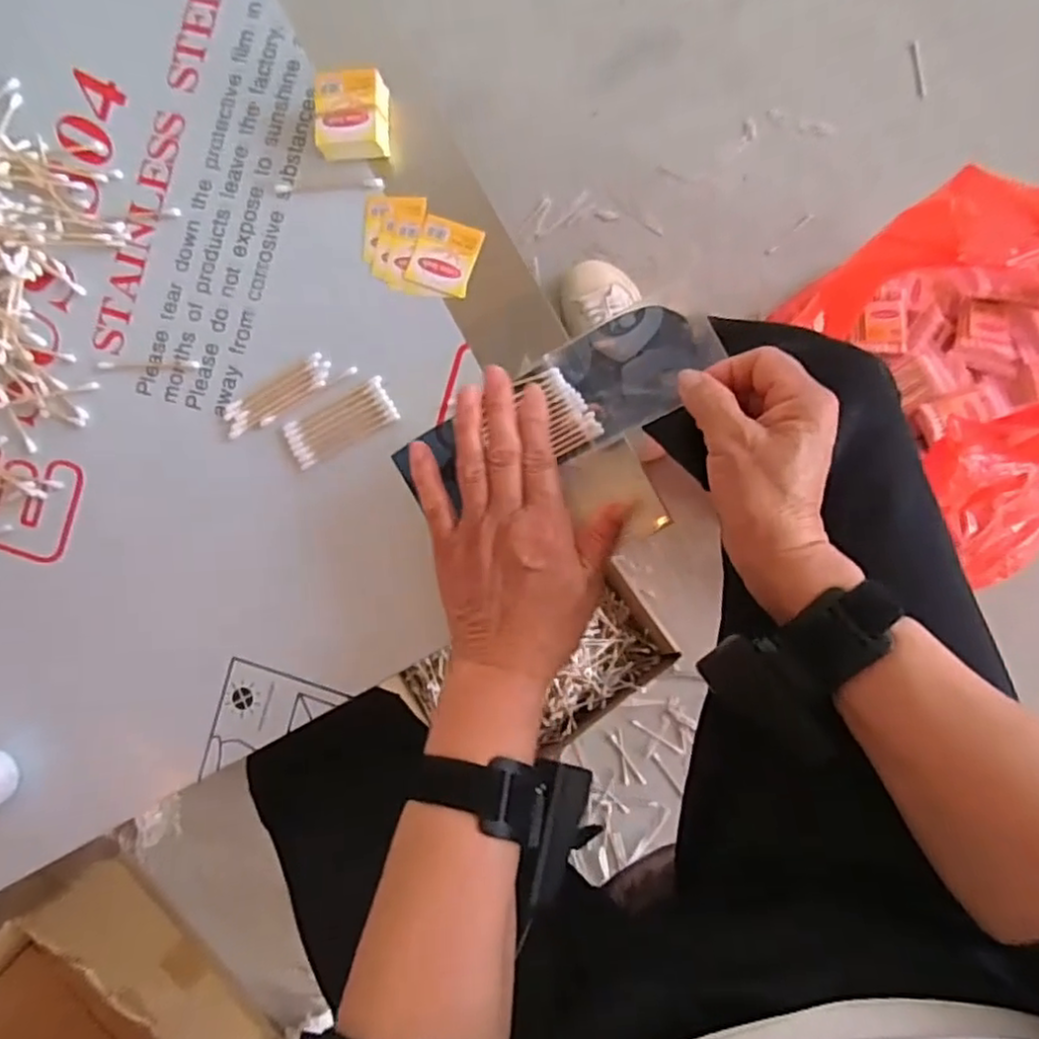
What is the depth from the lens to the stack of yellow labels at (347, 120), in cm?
42.2
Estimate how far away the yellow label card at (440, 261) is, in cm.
42.7
